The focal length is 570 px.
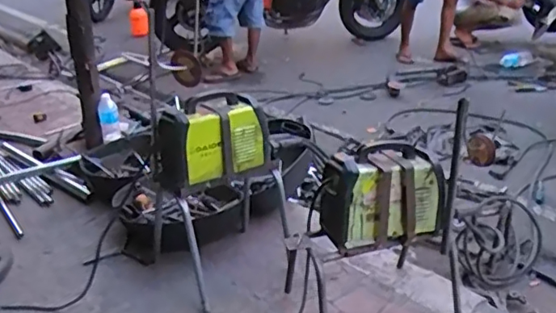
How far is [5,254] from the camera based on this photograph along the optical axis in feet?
6.010

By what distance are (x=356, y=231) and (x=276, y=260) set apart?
1.574 ft

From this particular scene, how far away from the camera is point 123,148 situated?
7.679ft

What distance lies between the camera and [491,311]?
64.00 inches

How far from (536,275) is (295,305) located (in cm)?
89.3

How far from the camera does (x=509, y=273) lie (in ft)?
6.526

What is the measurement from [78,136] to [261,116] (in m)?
1.323

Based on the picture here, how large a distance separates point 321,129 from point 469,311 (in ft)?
3.890

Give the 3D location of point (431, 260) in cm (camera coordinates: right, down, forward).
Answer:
(55.6, 37.5, 206.0)

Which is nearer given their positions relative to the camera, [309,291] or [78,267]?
[309,291]

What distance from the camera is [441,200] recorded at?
143.2 centimetres

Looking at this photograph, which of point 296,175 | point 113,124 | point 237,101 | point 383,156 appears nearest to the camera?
point 383,156

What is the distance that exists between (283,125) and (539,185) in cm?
111.5

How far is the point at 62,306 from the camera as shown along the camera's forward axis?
1.669m

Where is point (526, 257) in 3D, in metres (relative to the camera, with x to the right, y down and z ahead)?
(0.881, 0.360, 2.021)

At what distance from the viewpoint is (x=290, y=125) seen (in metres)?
2.234

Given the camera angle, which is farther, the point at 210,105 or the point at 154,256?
the point at 154,256

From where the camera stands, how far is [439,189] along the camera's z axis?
4.674ft

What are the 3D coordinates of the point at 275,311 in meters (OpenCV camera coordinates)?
(-0.008, 0.453, 1.659)

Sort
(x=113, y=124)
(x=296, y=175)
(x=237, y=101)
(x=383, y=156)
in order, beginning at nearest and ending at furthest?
(x=383, y=156), (x=237, y=101), (x=296, y=175), (x=113, y=124)

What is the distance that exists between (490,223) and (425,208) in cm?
63.5

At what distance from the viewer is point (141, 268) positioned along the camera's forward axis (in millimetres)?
1824

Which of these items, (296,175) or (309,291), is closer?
(309,291)
